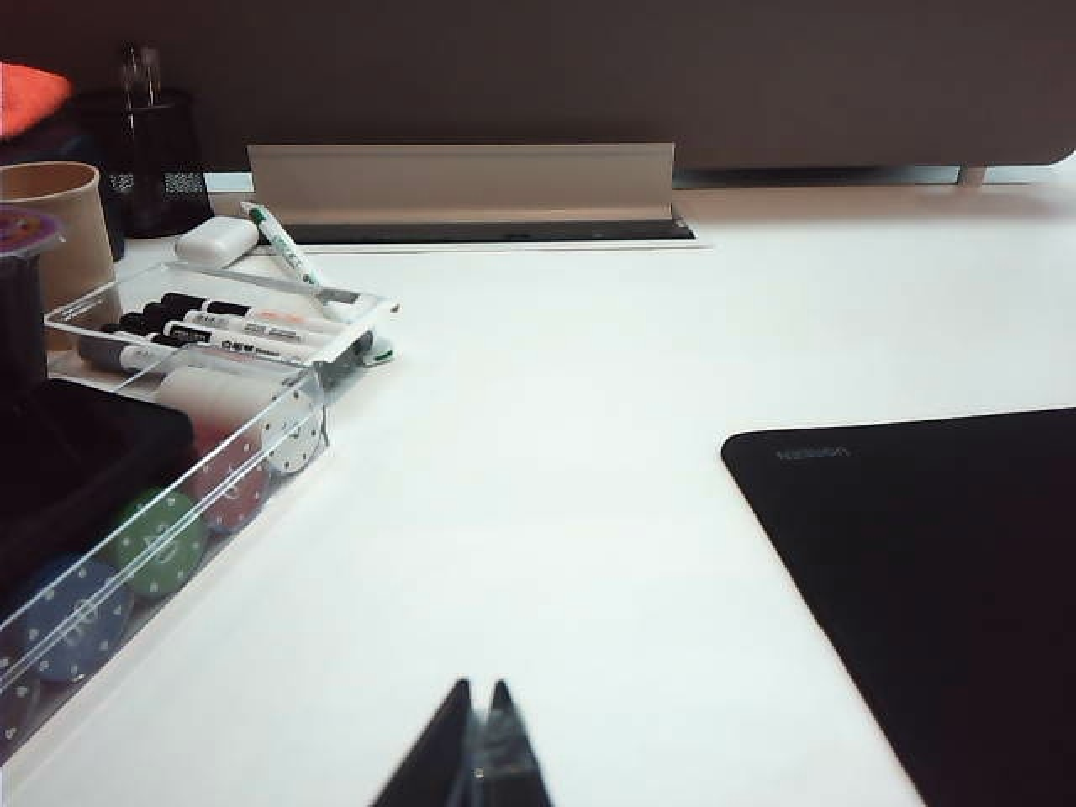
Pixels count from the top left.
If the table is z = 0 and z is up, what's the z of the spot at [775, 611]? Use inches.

0.0

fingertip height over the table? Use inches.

5.4

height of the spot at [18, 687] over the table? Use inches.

0.8

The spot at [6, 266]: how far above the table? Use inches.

4.2

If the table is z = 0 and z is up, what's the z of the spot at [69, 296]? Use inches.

1.4

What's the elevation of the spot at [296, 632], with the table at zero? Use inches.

0.0

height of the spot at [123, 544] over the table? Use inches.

1.5

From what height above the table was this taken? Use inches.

8.7

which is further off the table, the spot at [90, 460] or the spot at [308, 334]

spot at [90, 460]

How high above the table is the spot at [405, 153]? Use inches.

2.0

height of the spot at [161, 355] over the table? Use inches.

1.3

